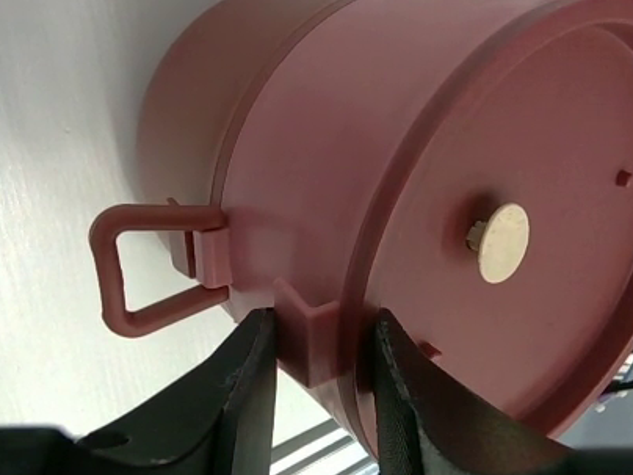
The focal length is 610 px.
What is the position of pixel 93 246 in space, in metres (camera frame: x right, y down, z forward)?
(-0.059, 0.002, 0.161)

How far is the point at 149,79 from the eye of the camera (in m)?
0.255

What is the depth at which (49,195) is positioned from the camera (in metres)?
0.248

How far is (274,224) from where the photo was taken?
0.497 ft

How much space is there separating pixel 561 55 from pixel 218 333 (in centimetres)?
22.3

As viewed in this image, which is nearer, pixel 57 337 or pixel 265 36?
pixel 265 36

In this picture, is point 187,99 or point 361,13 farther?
point 187,99

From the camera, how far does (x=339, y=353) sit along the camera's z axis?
0.442 feet

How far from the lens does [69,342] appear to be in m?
0.276

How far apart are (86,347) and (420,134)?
8.41 inches

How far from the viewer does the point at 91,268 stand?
27.0cm

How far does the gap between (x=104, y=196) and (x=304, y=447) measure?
0.218m

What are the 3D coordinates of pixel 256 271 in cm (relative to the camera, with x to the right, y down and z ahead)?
(-1.6, 0.9, 16.0)

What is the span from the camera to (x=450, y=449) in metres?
0.069

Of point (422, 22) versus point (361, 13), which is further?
point (361, 13)

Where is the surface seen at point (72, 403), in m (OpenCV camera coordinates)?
(-0.115, 0.079, 0.287)

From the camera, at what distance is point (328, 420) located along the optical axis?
0.398 meters

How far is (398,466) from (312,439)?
0.323 meters

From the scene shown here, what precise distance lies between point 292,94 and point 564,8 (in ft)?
0.222

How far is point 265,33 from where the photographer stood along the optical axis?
0.196m

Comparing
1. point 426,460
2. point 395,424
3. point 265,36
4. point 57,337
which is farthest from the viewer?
point 57,337

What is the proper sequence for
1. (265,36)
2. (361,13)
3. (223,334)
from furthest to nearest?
(223,334) → (265,36) → (361,13)

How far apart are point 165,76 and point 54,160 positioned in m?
0.056
